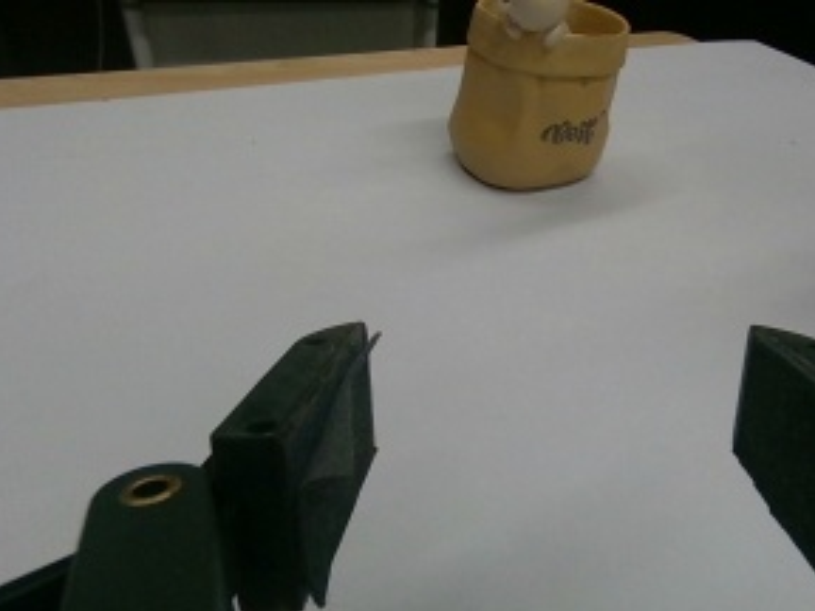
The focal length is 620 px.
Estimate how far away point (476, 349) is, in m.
0.229
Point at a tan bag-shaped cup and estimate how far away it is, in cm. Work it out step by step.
Pixel: (533, 91)
Endpoints: (462, 78), (606, 107)
Apparent size = √((606 - 462)² + (107 - 78)²) = 147 px
True size ≈ 7.4 cm
Distance from the camera = focal length × true size / apparent size = 620 × 7.4 / 147 = 31.2 cm
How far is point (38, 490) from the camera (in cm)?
16.4
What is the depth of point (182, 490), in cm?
6.9
